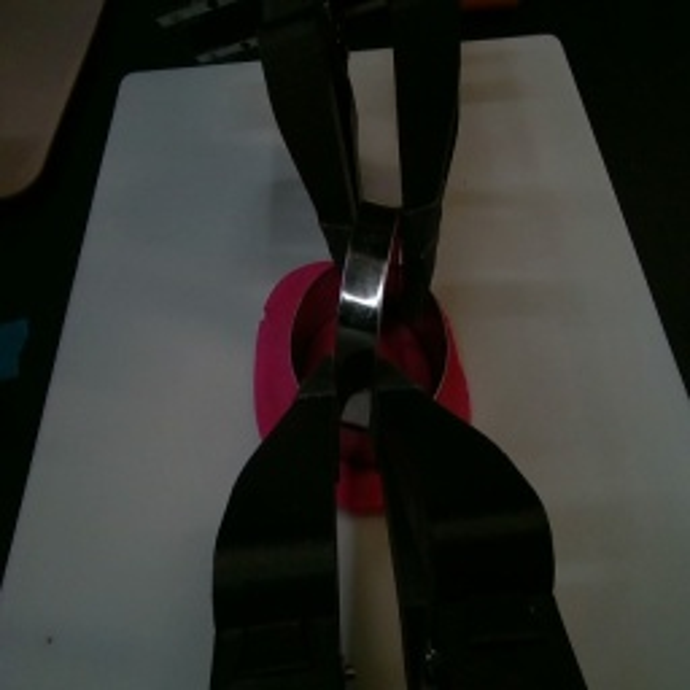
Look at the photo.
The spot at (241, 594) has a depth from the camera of 7 cm.
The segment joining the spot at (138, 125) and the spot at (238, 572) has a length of 22 cm.
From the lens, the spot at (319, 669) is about 7 cm away.
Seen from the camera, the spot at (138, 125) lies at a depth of 23 cm.
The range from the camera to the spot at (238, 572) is 7 cm.
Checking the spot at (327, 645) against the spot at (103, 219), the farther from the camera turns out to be the spot at (103, 219).
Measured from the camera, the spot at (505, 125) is 22 cm away.
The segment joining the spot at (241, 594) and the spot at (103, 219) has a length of 20 cm.
